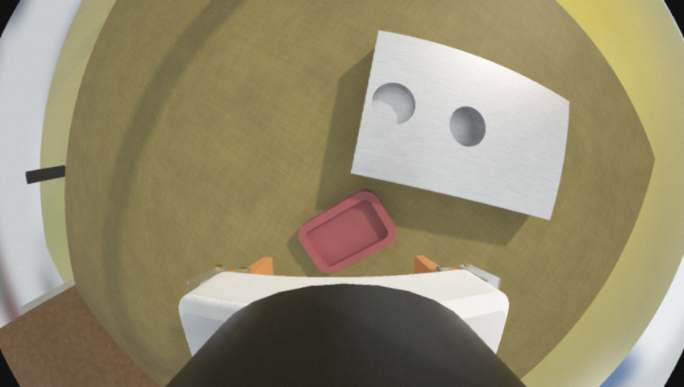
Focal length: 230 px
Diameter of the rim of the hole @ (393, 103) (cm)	4
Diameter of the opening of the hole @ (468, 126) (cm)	4
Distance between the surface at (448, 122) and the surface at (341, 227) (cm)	14
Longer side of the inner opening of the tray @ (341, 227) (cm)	7
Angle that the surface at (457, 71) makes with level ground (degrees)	0
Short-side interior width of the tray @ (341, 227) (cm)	4
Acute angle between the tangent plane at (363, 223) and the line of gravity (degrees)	90
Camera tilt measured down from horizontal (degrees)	78
